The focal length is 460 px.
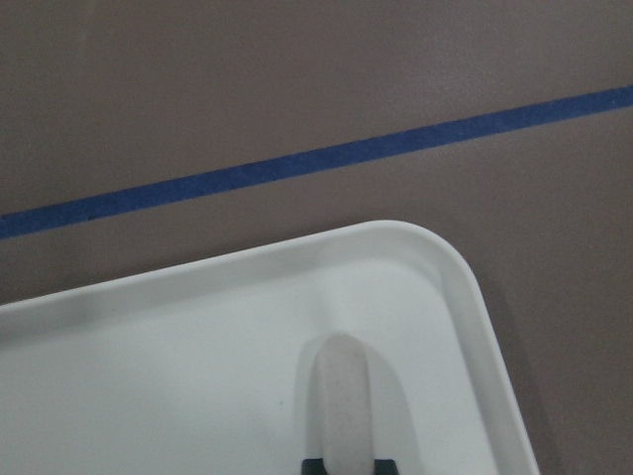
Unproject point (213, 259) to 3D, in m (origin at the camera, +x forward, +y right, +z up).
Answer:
(0.168, -0.038, -0.007)

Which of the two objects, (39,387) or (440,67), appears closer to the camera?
(39,387)

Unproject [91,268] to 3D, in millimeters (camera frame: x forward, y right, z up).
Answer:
(178, -87, -11)

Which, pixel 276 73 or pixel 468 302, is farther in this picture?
pixel 276 73

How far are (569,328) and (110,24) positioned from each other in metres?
0.232

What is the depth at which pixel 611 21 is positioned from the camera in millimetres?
209

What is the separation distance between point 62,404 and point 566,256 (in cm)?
19.7

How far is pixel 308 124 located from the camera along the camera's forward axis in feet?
0.639

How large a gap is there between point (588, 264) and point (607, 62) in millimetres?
95

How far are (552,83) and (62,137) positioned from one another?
211 millimetres

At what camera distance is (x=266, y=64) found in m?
0.202

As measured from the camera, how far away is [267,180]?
0.617 ft

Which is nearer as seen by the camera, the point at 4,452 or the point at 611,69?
the point at 4,452

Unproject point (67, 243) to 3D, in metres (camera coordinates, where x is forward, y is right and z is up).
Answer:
(0.181, -0.098, -0.001)

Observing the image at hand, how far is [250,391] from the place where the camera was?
16.6 cm

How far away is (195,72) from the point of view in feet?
0.658

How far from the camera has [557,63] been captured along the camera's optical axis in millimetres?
204

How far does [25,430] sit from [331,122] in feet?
0.539

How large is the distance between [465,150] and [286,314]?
100mm

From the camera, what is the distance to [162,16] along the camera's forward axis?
20.8cm

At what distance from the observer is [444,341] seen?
17.2cm
